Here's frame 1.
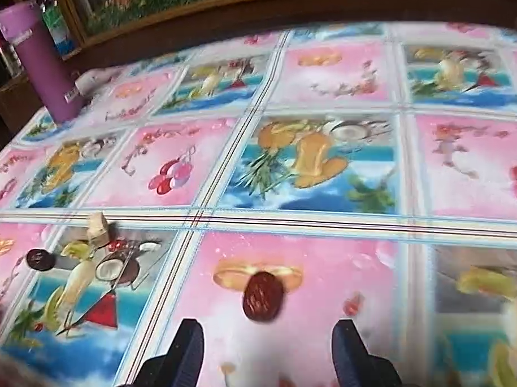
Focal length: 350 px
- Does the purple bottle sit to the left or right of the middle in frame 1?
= left
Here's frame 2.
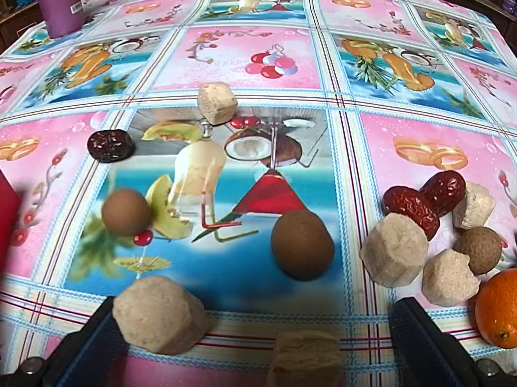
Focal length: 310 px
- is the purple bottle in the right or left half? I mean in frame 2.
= left
